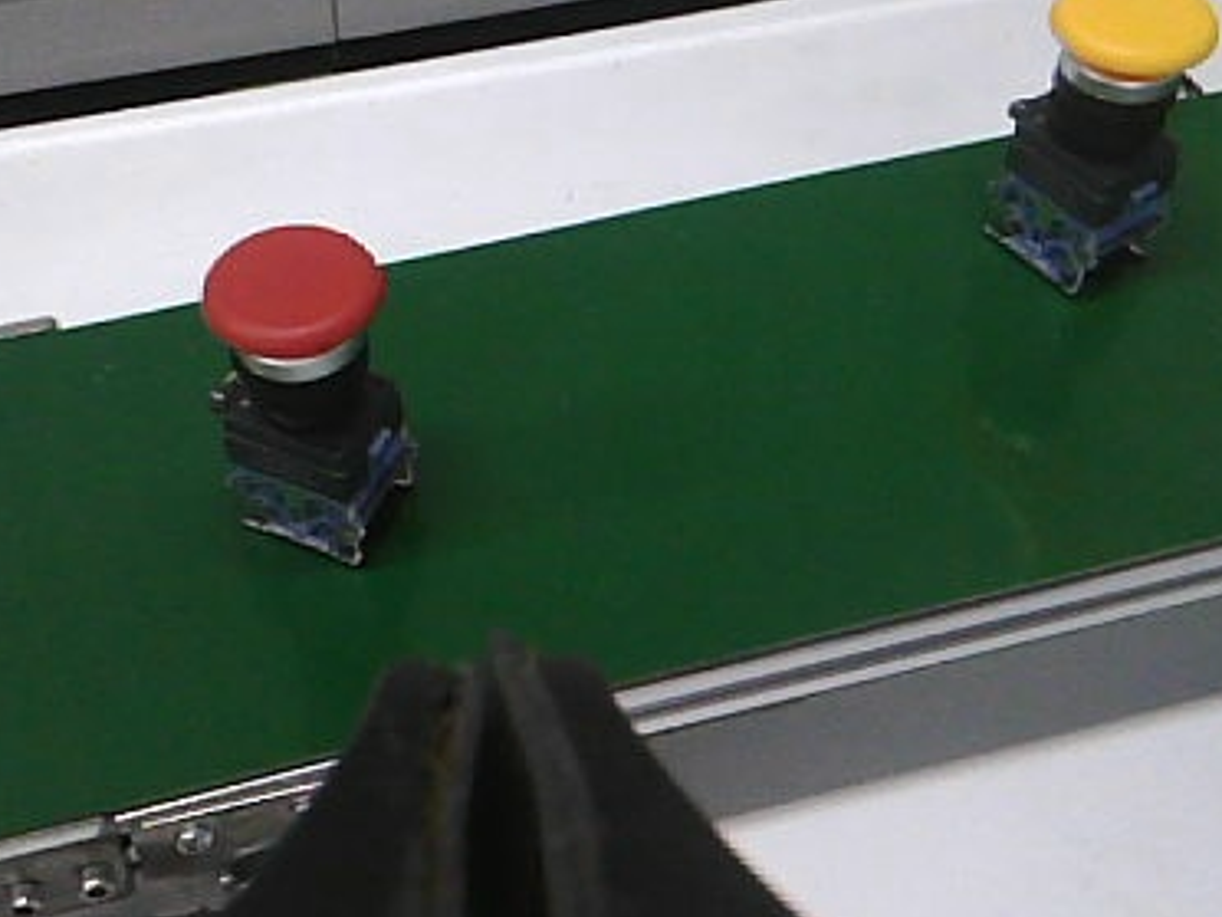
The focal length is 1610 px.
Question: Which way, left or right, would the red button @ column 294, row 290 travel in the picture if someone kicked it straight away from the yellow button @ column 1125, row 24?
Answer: Left.

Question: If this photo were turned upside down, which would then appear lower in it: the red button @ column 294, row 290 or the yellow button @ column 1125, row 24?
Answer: The yellow button.

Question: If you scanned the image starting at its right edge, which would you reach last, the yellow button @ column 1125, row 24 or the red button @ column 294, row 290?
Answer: The red button.

